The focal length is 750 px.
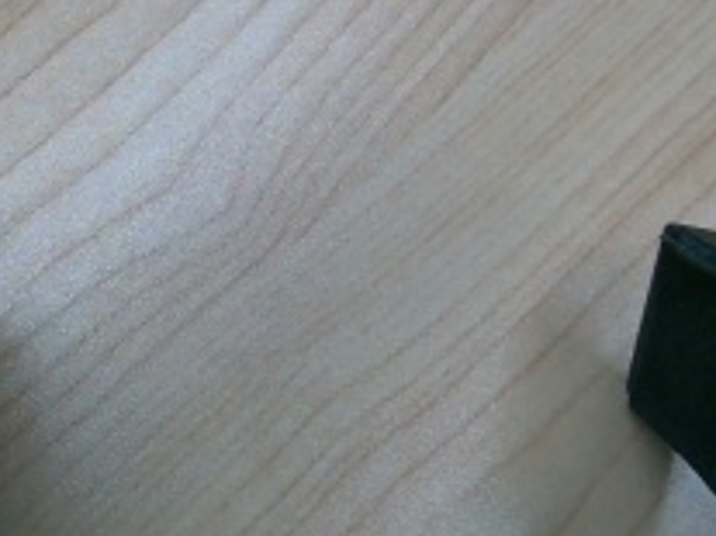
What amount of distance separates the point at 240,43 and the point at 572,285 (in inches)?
2.48

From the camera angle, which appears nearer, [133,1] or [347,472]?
[347,472]

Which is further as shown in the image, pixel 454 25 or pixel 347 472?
pixel 454 25

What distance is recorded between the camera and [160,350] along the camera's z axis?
0.099 metres

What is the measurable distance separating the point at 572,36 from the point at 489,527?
0.263 feet

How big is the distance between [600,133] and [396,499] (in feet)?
0.214

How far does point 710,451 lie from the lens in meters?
0.085

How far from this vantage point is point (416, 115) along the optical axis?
12.0cm

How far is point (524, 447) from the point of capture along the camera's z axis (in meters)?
0.101

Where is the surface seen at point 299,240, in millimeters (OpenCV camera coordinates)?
(-9, -4, 108)

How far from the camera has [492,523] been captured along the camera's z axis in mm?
97

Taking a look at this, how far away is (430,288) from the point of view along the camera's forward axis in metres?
0.108

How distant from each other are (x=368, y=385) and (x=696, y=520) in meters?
0.044

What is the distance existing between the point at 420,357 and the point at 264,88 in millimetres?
49

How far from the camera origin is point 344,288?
10.6 centimetres

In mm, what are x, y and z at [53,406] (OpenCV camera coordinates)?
(-40, 18, 93)

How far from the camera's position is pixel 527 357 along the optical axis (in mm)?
106

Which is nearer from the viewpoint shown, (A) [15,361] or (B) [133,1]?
(A) [15,361]

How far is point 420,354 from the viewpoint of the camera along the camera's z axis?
104 mm

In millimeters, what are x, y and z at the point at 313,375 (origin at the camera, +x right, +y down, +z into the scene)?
(-6, 14, 101)

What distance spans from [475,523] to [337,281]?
36mm
